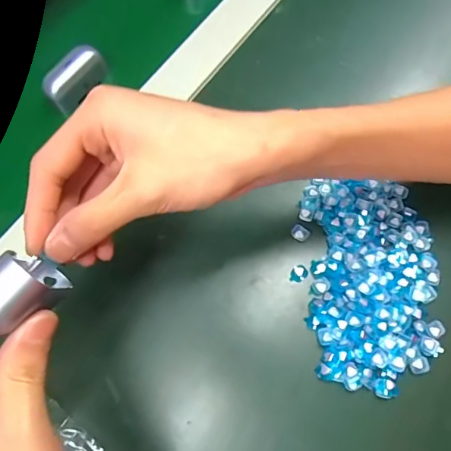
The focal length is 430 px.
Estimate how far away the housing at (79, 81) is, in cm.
36.3
